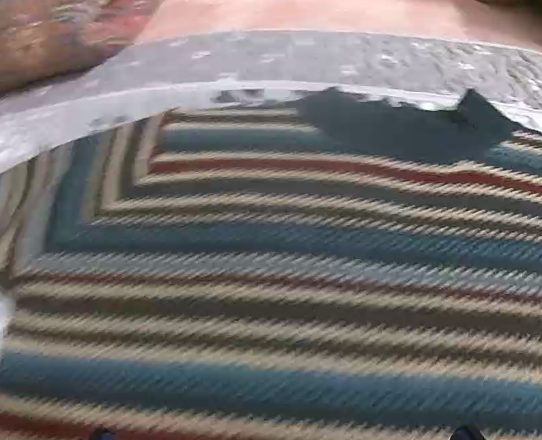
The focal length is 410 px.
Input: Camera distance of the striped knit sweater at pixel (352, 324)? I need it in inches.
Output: 8.5 in.
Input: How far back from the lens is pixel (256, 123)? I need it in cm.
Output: It's about 33.9 cm away.
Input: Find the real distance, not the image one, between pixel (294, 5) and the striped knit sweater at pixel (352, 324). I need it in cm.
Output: roughly 52.6 cm
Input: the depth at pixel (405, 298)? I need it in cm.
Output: The camera is 22.4 cm from pixel (405, 298).
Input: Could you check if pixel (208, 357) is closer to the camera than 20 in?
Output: Yes.
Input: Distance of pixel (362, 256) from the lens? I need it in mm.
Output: About 246 mm.
